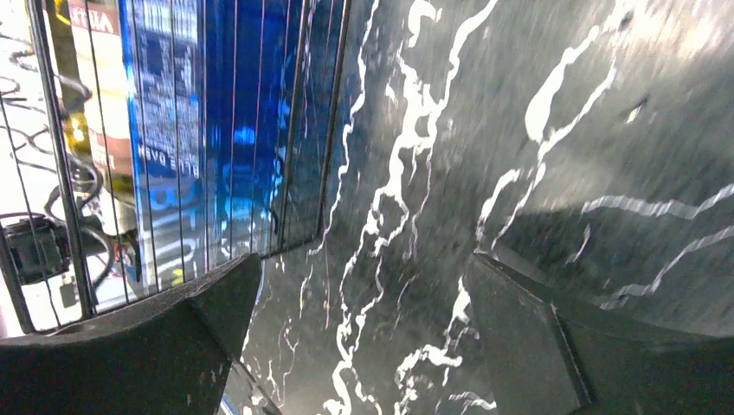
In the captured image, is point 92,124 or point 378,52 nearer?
point 378,52

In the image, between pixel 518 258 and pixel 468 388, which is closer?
pixel 518 258

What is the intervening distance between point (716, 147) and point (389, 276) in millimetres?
151

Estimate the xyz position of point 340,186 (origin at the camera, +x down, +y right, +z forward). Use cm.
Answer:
(-1.5, -1.6, 22.6)

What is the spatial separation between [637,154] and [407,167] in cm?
9.6

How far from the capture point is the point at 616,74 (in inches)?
4.90

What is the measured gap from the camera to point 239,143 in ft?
0.674

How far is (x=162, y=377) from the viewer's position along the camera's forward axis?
0.079 meters

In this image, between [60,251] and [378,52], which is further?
[60,251]

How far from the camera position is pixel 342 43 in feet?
0.648

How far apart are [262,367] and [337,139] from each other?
25.1cm

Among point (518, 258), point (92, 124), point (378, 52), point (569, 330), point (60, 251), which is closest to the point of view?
point (569, 330)

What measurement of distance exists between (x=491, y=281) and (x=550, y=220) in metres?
0.049

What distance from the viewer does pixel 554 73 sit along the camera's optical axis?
0.137 m

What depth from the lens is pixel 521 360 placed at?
97mm

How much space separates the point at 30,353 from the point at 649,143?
16.1cm

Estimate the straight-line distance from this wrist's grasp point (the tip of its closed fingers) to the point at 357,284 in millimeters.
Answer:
92

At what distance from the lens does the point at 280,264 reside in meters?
0.292

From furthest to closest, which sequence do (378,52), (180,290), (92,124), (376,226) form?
1. (92,124)
2. (376,226)
3. (378,52)
4. (180,290)

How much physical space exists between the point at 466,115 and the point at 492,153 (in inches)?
0.79

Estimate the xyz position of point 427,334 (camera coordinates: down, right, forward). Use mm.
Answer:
(68, 33, 209)

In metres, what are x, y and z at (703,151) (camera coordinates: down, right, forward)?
(-0.018, 0.104, 0.115)

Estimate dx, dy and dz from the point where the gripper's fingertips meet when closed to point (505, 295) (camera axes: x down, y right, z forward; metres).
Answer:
(0.005, 0.042, -0.041)

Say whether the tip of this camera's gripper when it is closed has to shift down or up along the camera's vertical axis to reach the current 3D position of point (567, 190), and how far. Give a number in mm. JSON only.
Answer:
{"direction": "up", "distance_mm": 27}

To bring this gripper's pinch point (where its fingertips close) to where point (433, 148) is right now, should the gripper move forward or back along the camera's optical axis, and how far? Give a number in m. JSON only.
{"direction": "forward", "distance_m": 0.028}

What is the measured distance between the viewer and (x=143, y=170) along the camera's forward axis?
0.672ft

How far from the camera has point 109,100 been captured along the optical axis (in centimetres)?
22.6
